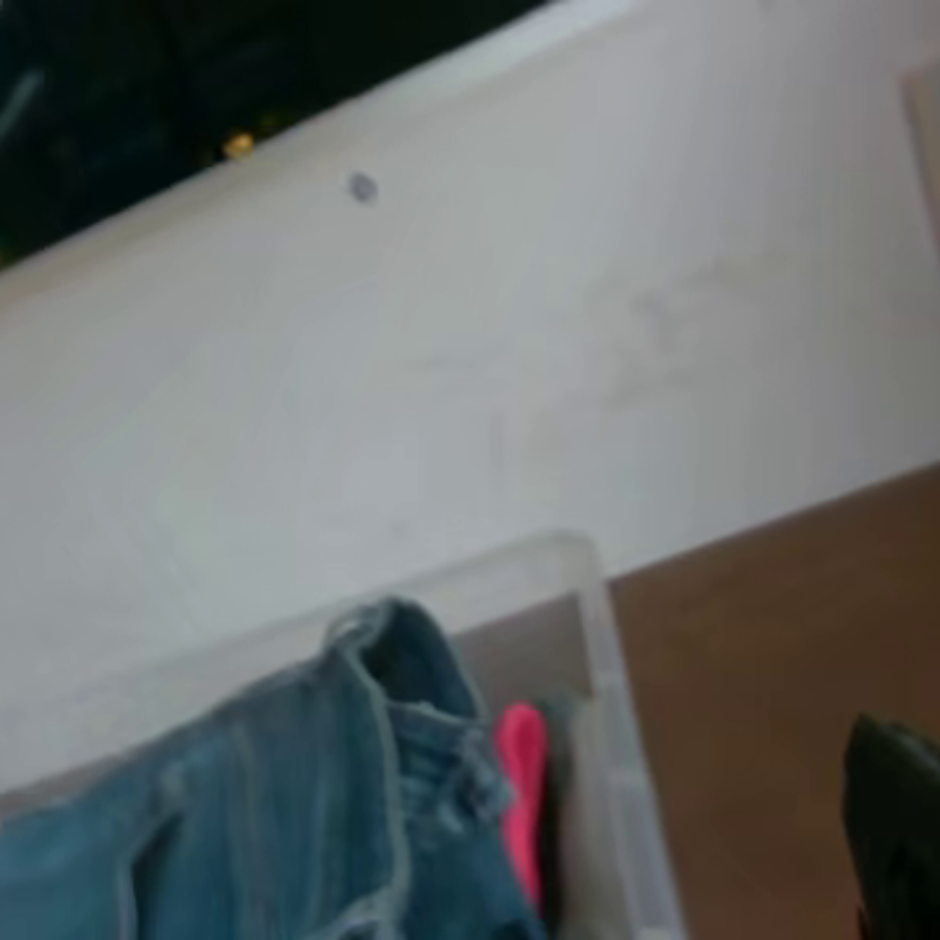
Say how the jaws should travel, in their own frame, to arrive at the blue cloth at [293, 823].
3.1 cm to the left, 19.0 cm down, 16.8 cm forward
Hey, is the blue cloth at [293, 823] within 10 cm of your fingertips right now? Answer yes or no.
No
